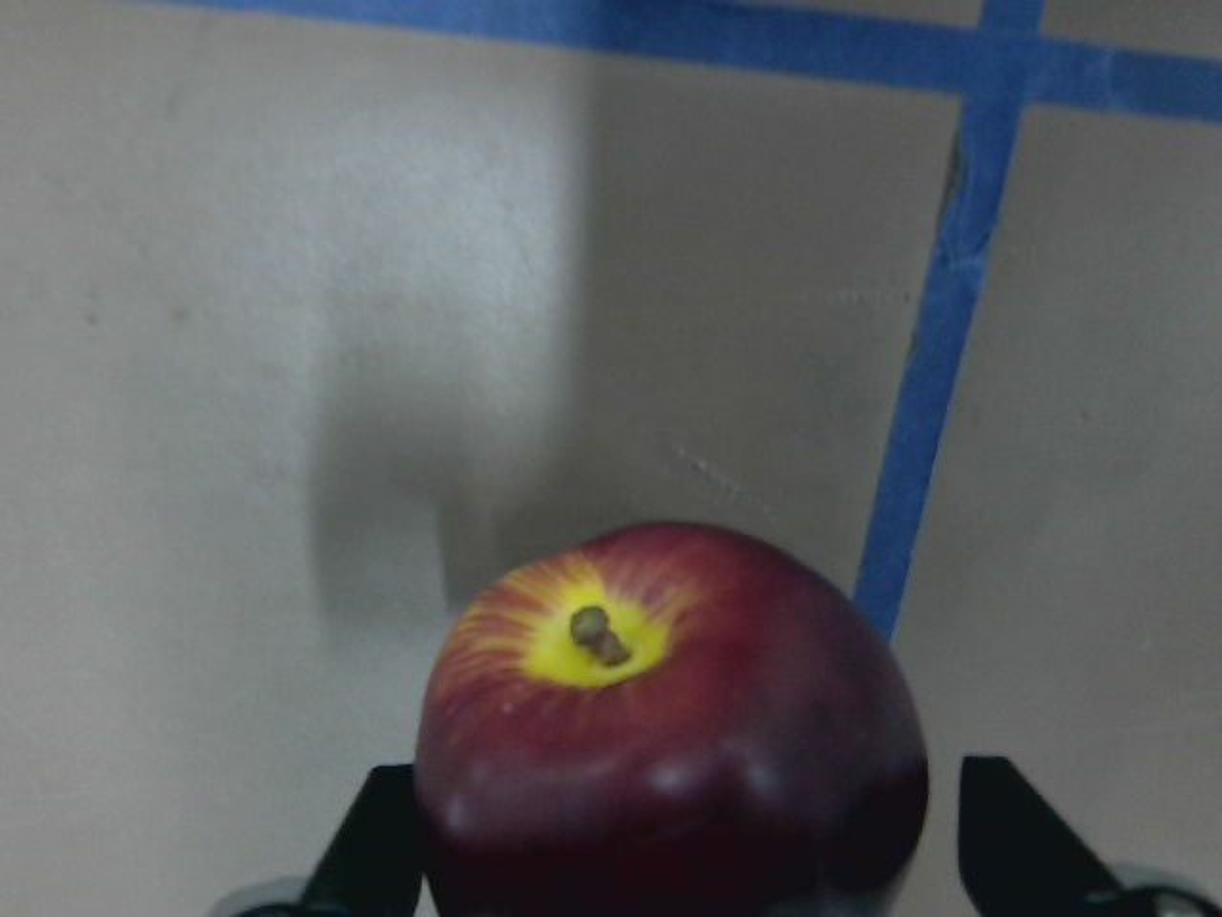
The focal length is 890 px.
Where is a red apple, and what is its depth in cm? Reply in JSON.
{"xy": [669, 726], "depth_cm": 12.5}
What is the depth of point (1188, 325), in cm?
16.1
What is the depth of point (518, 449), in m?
0.162
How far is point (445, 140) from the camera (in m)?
0.142
